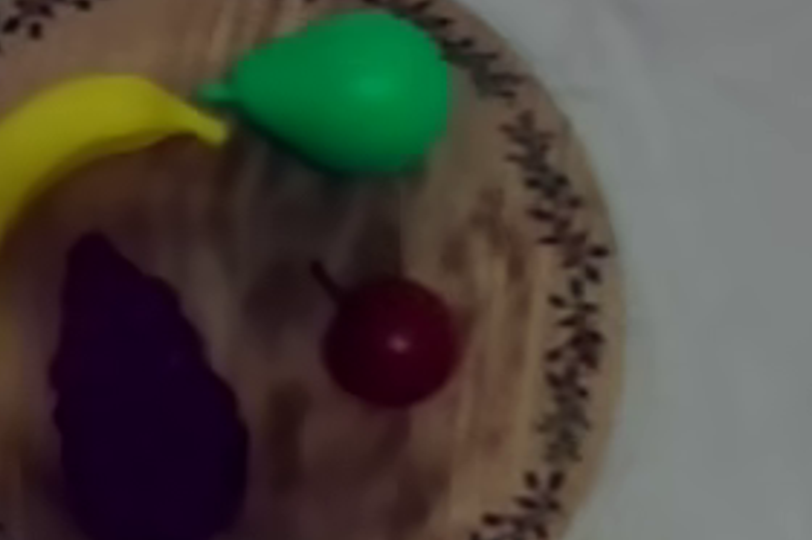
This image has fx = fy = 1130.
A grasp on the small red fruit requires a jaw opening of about 48 millimetres.
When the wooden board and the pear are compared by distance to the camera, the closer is the pear.
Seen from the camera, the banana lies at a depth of 373 millimetres.
